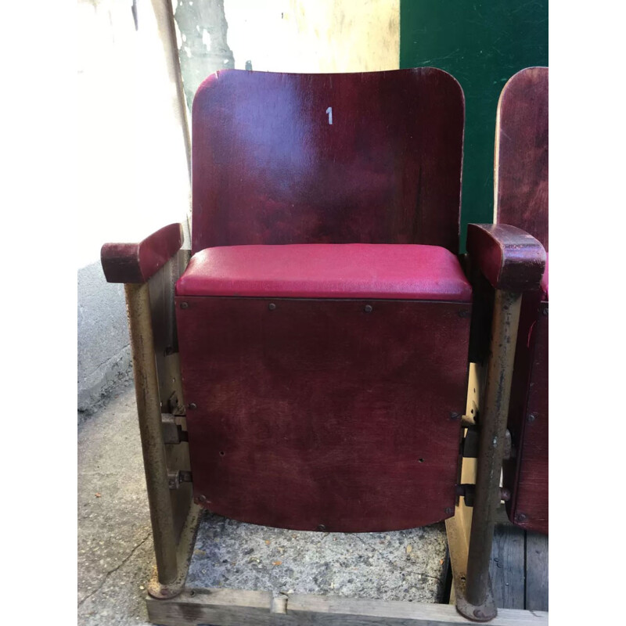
Quick one: depth of the wooden front panel seen at (325, 409)?
132 cm
Quick one: depth of the red leather seat cushion seen at (326, 271)?
128 cm
Quick one: depth of the metal pipe seen at (491, 442)?
129 cm
Quick one: depth of the metal support frame seen at (321, 606)?
142 cm
Quick one: depth of the surface at (329, 185)?
165 cm
